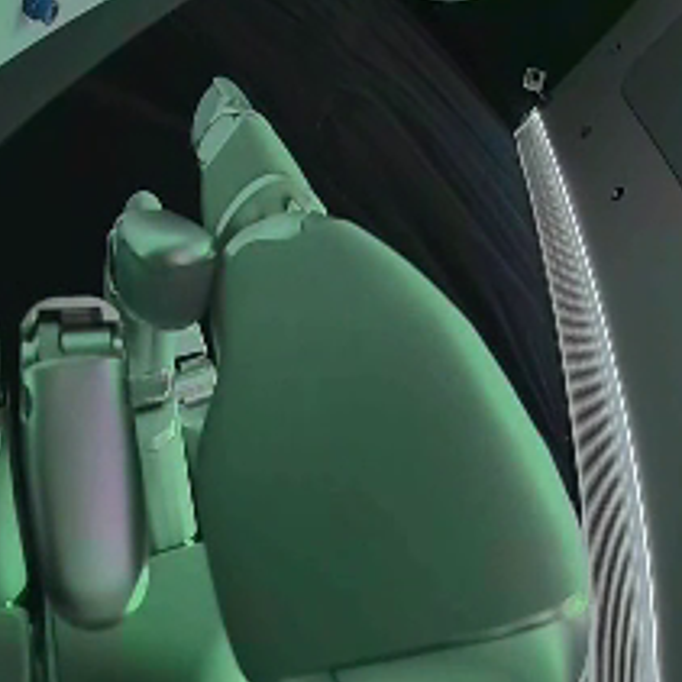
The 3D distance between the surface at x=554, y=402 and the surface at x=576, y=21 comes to 8 ft.
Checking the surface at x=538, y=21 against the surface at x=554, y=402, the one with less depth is the surface at x=554, y=402.
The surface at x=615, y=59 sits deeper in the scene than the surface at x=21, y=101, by 7 ft.
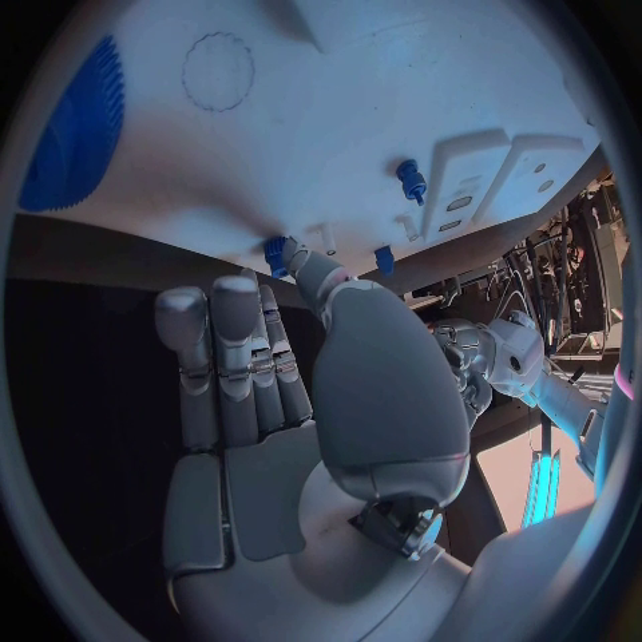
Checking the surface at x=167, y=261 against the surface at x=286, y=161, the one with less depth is the surface at x=286, y=161.
